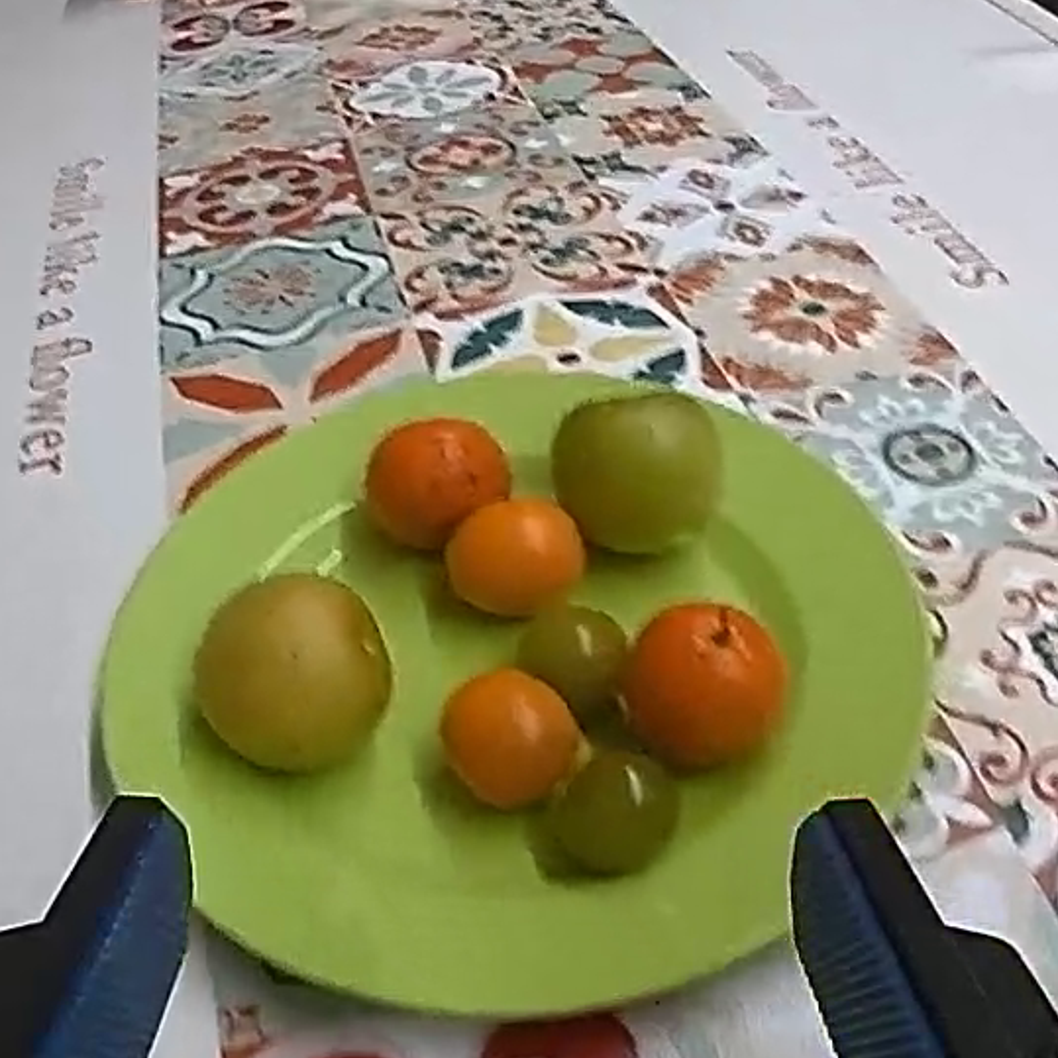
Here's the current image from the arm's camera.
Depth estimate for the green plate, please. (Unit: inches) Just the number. 10.8
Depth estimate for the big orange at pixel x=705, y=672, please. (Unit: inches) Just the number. 10.9
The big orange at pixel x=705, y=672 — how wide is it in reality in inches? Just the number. 1.6
